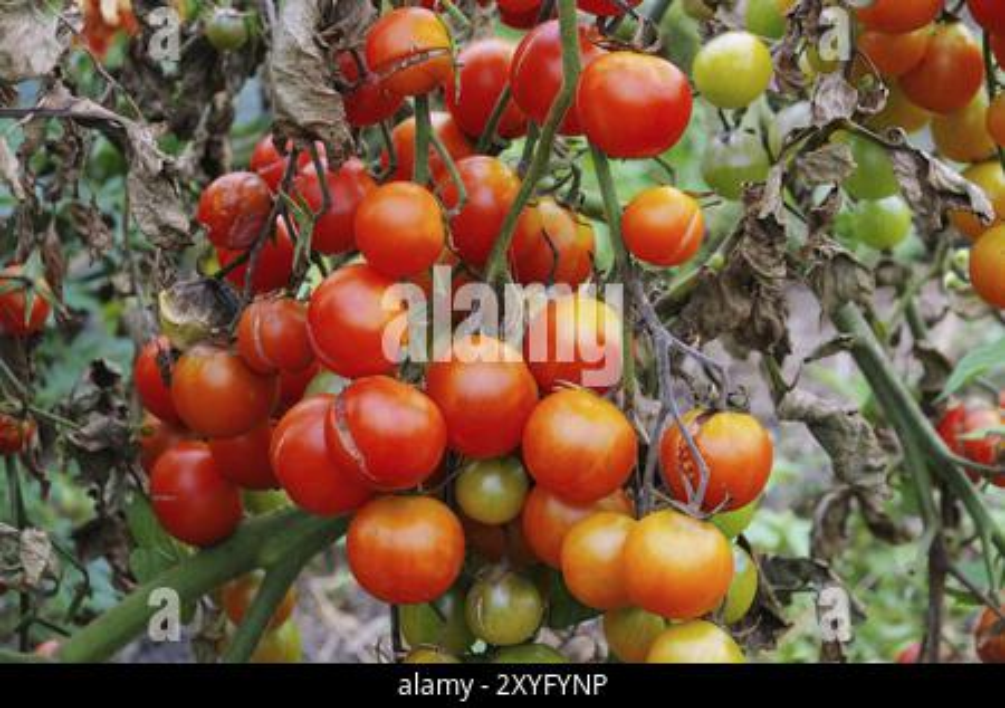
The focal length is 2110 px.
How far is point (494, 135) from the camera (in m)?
0.744
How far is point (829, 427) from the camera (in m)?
0.770
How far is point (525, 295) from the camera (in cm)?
67.4
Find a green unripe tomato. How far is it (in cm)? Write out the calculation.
Location: (876, 222)
Edges: (836, 224), (910, 219)
Span in pixels = √((910 − 836)² + (224 − 219)²) = 74 px
Actual span ≈ 3.3 cm
Distance = focal length × actual span / span in pixels = 2110 × 3.3 / 74 = 94.1 cm
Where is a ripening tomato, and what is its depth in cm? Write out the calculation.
Location: (483, 396)
Edges: (467, 338), (496, 456)
Span in pixels = √((496 − 467)² + (456 − 338)²) = 122 px
Actual span ≈ 3.7 cm
Distance = focal length × actual span / span in pixels = 2110 × 3.7 / 122 = 64.0 cm
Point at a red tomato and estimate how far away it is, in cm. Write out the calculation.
Location: (313, 461)
Edges: (291, 409), (336, 514)
Span in pixels = √((336 − 291)² + (514 − 409)²) = 114 px
Actual span ≈ 3.6 cm
Distance = focal length × actual span / span in pixels = 2110 × 3.6 / 114 = 66.6 cm
